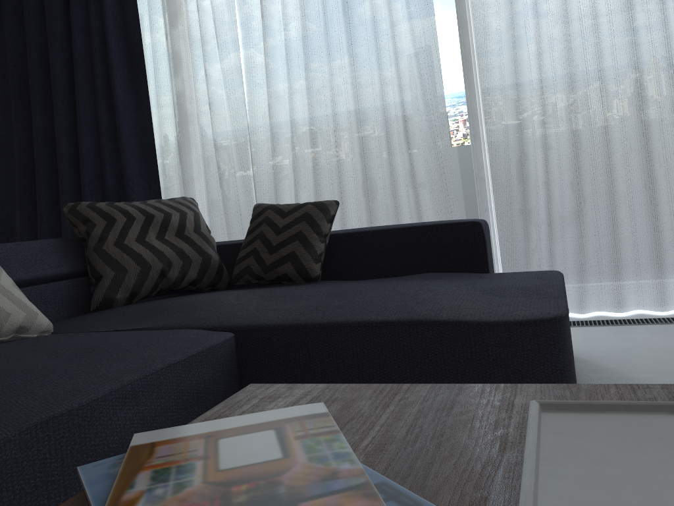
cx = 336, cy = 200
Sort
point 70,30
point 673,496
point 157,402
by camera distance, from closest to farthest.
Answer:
point 673,496
point 157,402
point 70,30

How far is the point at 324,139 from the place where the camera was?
3.13 m

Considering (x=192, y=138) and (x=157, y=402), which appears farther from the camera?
(x=192, y=138)

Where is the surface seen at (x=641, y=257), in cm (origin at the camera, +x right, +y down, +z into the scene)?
(135, 25, 258)

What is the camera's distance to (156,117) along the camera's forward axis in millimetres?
3516

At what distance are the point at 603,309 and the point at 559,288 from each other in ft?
3.68

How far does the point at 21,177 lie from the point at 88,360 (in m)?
2.91

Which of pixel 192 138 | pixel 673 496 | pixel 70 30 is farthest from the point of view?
pixel 70 30

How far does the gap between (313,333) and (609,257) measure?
65.4 inches

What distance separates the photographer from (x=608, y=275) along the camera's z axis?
260 cm

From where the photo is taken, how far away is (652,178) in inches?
98.5

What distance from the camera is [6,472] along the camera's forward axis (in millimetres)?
902

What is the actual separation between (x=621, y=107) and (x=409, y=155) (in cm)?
98

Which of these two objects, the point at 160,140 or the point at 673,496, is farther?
the point at 160,140

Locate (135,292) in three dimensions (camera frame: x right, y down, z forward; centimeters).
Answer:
(-77, 35, 223)

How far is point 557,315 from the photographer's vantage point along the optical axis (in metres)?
1.36

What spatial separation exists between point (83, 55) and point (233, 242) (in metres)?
1.81

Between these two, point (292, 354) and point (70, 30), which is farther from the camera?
point (70, 30)

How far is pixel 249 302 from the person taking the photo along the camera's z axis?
1.83 meters

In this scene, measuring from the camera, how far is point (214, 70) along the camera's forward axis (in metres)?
3.35

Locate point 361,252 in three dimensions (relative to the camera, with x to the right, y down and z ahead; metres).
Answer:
(0.10, 0.21, 2.37)

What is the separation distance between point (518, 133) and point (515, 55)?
0.36 metres

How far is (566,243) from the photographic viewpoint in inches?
106
